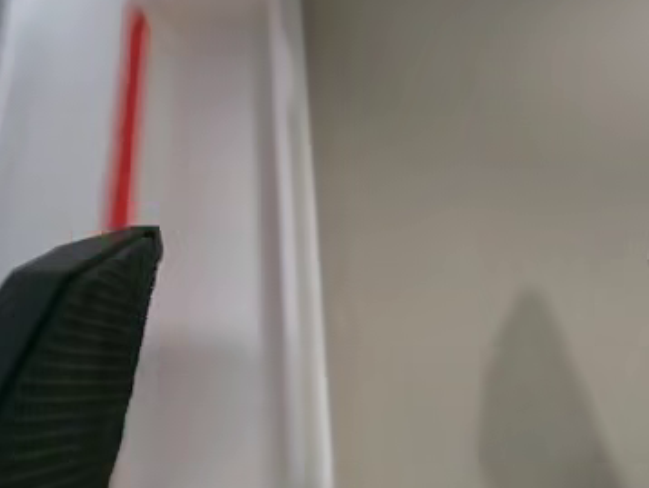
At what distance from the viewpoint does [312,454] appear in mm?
146

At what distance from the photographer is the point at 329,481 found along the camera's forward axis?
0.480ft

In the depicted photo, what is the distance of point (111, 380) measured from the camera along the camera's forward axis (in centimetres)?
8.4

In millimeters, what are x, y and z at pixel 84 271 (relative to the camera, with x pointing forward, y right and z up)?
(78, -26, -3)

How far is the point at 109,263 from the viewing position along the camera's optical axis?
84mm

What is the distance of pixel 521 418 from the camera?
13.8 cm

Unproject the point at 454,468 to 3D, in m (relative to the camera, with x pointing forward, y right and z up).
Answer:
(0.138, 0.025, -0.043)

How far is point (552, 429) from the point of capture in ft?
0.443

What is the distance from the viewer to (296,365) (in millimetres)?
152

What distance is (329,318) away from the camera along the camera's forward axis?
0.516ft

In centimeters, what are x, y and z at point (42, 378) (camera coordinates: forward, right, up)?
(6.7, -2.5, -1.2)

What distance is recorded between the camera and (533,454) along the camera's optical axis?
13.4cm
